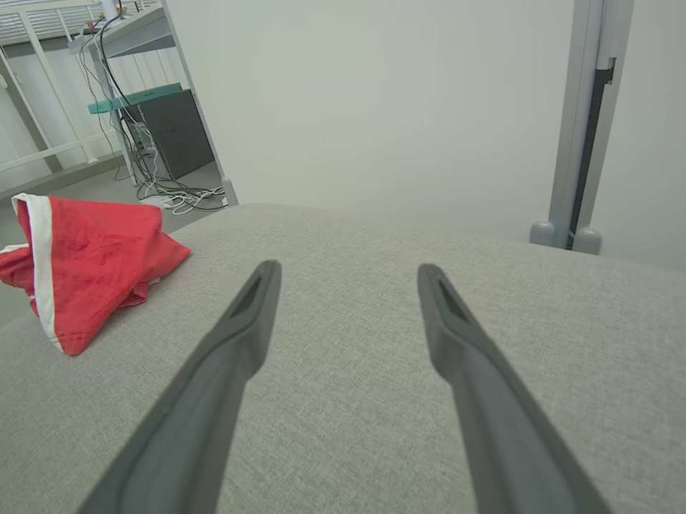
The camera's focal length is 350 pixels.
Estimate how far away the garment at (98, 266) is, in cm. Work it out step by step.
Real size ~ 14.0 cm
Edge pixels: (38, 195), (131, 306)
Size in pixels = sqrt((131 - 38)**2 + (306 - 195)**2) = 145 px
Depth = focal length * real size / size in pixels = 350 * 14.0 / 145 = 33.8 cm
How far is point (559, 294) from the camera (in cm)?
28.3
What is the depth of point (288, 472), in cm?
19.1
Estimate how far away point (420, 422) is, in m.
0.20
